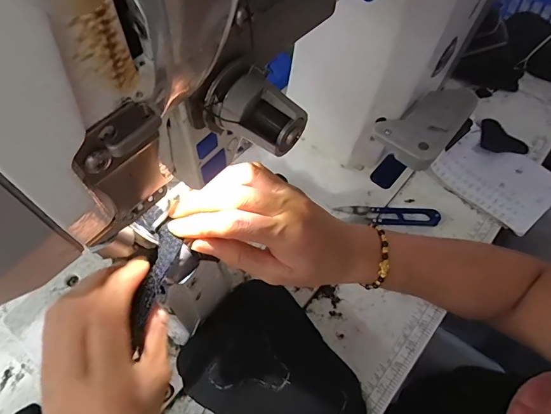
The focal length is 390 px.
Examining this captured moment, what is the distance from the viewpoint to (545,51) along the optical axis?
53.2cm

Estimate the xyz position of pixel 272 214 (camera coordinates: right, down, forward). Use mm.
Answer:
(-2, 5, 247)

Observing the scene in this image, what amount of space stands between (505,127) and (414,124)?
0.187m

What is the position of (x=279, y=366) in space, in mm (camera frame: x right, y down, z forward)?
(3, 133, 329)

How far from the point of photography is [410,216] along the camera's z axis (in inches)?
17.74

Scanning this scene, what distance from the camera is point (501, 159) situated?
0.475 metres

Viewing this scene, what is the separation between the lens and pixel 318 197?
466mm

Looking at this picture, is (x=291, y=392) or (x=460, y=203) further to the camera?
(x=460, y=203)

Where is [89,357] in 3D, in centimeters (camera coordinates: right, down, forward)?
(-9.0, 7.3, 19.1)

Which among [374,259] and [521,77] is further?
[521,77]

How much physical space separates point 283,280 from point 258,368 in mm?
105

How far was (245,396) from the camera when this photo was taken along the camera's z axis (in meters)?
0.318

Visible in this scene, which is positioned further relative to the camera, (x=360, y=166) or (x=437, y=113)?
(x=360, y=166)

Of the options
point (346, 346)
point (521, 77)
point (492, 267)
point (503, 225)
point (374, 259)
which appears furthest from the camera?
point (521, 77)

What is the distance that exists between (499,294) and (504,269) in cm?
2.2

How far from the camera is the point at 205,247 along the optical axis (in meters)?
0.245

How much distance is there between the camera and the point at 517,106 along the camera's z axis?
20.83 inches

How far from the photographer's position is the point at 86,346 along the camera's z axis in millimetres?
192

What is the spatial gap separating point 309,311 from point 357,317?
0.050 meters

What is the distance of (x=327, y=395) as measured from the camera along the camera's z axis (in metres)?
0.316

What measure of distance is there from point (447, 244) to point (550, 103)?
0.325 meters

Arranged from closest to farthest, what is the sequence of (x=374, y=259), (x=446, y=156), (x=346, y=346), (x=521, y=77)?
(x=374, y=259), (x=346, y=346), (x=446, y=156), (x=521, y=77)

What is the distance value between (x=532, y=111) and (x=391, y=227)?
27.0 centimetres
